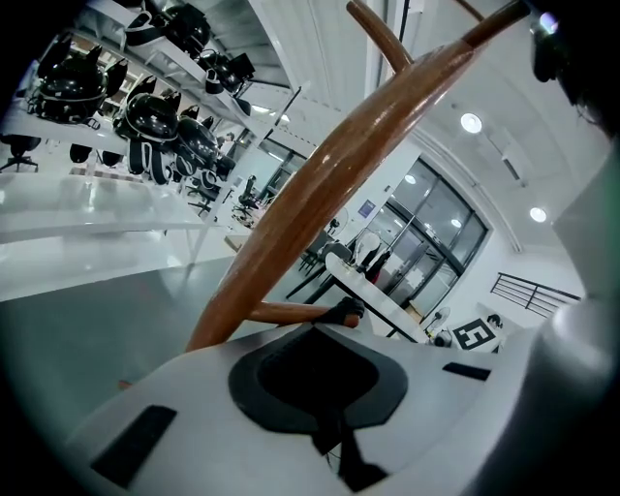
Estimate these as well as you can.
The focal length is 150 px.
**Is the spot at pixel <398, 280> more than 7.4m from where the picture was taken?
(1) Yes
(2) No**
2

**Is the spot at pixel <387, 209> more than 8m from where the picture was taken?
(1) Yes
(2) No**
2

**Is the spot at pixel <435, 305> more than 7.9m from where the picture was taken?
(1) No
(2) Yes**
1

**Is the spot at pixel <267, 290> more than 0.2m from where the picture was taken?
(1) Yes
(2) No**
2

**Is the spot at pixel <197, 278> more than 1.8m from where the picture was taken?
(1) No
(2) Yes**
1

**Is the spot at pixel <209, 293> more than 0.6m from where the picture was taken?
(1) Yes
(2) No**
1

